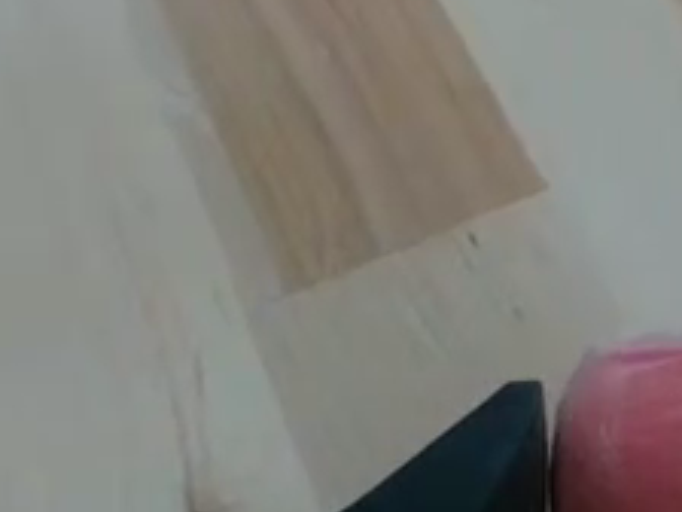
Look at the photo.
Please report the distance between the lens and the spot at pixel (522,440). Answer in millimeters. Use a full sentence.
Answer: Measured from the camera, the spot at pixel (522,440) is 87 mm away.
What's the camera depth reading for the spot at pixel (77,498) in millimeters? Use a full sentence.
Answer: The spot at pixel (77,498) is at a depth of 128 mm.
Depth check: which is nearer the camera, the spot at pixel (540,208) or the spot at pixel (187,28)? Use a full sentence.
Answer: Between the spot at pixel (187,28) and the spot at pixel (540,208), the nearer to the camera turns out to be the spot at pixel (540,208).
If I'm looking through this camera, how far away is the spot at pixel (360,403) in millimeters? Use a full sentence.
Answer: The range from the camera to the spot at pixel (360,403) is 127 mm.
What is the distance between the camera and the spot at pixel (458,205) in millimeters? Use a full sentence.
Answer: The distance from the camera to the spot at pixel (458,205) is 140 mm.
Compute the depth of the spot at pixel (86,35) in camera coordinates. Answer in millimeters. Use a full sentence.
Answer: The distance between the camera and the spot at pixel (86,35) comes out to 166 mm.
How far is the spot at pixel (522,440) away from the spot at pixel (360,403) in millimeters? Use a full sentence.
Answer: The 3D distance between the spot at pixel (522,440) and the spot at pixel (360,403) comes to 42 mm.
